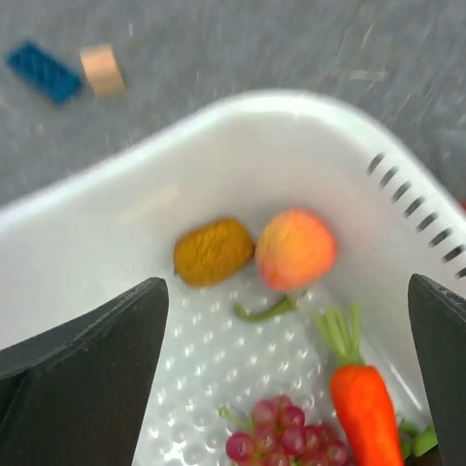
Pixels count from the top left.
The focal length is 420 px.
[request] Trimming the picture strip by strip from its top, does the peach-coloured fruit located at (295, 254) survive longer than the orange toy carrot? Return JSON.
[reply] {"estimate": "no"}
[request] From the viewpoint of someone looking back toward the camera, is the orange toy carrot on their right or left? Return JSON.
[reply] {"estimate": "left"}
